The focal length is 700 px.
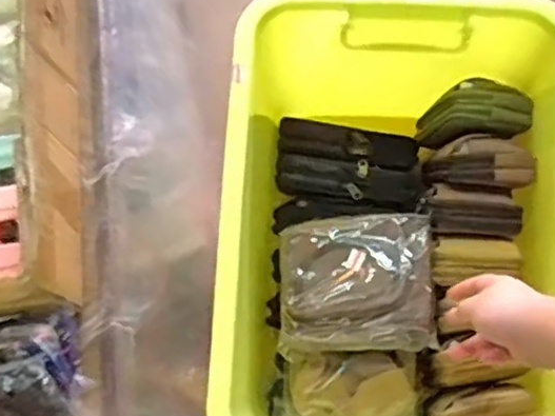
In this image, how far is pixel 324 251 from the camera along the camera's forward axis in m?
0.80

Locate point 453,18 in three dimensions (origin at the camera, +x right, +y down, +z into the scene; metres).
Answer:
(0.198, -0.213, 0.775)

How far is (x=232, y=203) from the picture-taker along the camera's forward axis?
28.92 inches

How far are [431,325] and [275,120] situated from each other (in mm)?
370

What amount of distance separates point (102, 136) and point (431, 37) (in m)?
0.39

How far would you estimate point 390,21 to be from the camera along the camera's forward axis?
0.79m

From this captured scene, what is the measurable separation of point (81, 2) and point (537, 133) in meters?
0.54

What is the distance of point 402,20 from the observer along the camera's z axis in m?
0.79

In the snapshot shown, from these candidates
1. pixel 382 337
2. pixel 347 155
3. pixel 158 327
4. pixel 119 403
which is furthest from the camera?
pixel 158 327

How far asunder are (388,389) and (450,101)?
344 mm

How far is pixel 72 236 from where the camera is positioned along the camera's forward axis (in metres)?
0.67

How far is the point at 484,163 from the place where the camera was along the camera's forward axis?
0.79 meters

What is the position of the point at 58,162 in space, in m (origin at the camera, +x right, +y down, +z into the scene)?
(-0.204, -0.042, 0.678)

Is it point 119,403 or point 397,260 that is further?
point 397,260

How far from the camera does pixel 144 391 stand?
1.18m

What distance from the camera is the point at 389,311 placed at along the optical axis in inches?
29.49

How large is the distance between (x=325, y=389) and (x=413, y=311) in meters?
0.13

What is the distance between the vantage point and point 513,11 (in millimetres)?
740

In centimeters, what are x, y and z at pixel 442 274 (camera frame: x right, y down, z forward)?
(18.7, 7.5, 77.5)

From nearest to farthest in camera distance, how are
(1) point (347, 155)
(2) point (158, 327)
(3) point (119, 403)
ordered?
(3) point (119, 403), (1) point (347, 155), (2) point (158, 327)

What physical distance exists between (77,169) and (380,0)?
36.5 centimetres

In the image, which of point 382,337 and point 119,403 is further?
point 382,337

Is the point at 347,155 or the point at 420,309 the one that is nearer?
the point at 420,309
